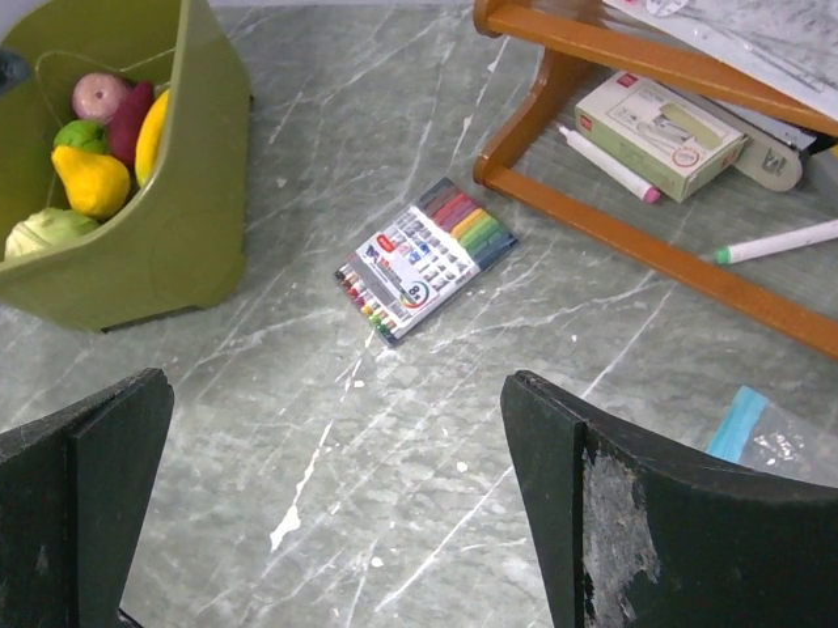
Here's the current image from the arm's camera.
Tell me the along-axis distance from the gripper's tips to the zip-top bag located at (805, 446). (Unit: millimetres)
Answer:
82
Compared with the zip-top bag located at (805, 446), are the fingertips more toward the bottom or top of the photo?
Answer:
top
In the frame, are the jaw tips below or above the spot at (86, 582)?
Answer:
above
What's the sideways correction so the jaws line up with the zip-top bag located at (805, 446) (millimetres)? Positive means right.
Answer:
+288
